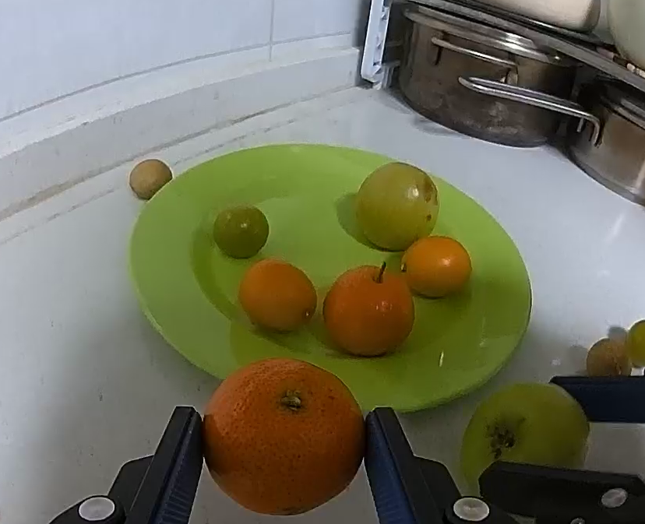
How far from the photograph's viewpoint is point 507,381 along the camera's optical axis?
21.9 centimetres

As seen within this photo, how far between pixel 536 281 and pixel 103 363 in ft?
0.834

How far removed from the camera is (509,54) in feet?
1.273

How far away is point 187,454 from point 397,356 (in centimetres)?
13.3

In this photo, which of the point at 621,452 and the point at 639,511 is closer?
the point at 639,511

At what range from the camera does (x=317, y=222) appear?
0.293m

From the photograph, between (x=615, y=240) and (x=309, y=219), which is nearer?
(x=309, y=219)

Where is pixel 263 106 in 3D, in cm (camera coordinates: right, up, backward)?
(-5.2, 14.5, -42.6)

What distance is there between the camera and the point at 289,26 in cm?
41.9

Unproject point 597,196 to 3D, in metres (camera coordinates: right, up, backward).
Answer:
(0.266, 0.067, -0.406)

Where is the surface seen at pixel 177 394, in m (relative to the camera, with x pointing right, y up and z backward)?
(-0.061, -0.056, -0.192)

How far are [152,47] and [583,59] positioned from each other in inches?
14.08

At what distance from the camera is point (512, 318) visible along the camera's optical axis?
23.0cm

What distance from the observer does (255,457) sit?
9.9 cm

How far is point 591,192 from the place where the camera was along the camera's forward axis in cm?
41.0

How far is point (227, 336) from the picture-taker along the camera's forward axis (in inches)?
7.94

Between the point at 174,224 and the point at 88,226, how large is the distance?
0.066m

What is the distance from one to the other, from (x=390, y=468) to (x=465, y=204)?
0.244 m

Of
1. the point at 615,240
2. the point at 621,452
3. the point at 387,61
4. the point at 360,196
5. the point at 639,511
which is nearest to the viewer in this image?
the point at 639,511

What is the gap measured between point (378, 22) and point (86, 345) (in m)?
0.420

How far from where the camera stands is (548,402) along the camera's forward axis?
0.483 feet

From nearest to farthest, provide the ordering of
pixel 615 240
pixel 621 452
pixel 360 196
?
pixel 621 452 < pixel 360 196 < pixel 615 240

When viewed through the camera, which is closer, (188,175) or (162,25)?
(188,175)
